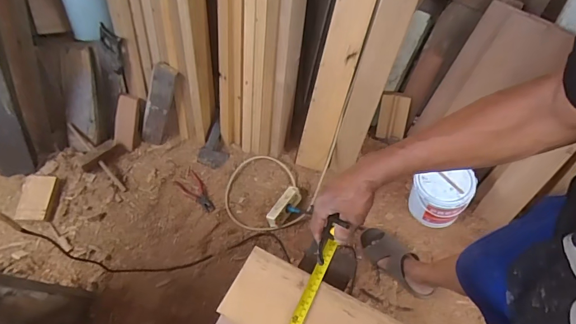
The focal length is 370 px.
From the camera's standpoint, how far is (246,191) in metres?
1.396

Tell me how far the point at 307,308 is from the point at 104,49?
1082 mm

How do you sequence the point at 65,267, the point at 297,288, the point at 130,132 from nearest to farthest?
the point at 297,288 → the point at 65,267 → the point at 130,132

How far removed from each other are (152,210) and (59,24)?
799mm

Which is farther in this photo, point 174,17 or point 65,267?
point 65,267

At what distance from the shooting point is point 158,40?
1.172 metres

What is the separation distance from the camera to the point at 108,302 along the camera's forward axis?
115.9cm

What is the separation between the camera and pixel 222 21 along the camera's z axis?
1.110 metres

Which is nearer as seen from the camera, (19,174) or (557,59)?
(557,59)

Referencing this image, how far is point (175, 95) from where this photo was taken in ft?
4.303

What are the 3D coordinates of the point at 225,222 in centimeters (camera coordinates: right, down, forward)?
(-22.4, 21.4, 133.3)

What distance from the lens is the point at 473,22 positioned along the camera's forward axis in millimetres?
1275

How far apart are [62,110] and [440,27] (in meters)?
1.403

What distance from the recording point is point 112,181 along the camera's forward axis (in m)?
1.378

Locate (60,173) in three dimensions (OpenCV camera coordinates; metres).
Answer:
(-0.827, 0.042, 1.360)

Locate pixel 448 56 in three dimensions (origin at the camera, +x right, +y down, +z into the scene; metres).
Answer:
(0.578, -0.379, 1.348)

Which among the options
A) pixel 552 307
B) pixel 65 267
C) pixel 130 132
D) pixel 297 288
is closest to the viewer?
pixel 552 307

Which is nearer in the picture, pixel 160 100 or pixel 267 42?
pixel 267 42

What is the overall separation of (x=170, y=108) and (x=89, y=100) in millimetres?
299

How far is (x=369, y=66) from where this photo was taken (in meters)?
1.199

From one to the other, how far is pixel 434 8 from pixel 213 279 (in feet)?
3.891

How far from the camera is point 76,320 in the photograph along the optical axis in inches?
43.39

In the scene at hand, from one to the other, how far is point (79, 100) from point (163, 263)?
0.657 m
